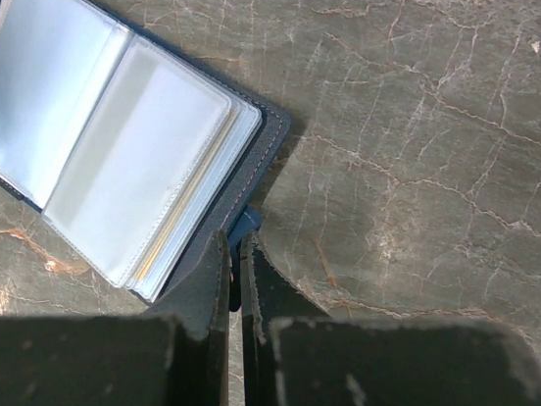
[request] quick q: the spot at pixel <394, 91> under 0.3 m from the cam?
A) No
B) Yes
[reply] B
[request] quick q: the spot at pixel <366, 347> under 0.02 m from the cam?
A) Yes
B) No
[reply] B
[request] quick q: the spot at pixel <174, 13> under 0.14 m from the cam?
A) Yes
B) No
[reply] B
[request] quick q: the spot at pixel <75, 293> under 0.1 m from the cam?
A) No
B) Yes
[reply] A
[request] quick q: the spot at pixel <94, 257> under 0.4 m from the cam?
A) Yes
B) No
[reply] A
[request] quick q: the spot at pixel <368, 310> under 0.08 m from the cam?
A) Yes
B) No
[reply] B
